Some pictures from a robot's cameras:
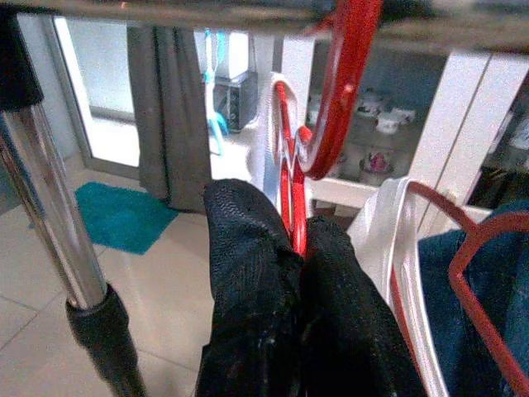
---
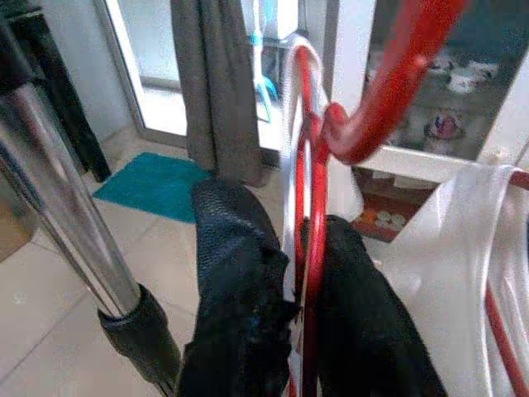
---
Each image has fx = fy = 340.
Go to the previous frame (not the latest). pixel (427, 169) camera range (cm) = 67.0
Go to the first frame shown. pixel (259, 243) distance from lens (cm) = 7.1
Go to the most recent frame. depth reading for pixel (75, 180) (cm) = 13.3
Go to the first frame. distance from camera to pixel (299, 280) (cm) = 7.0
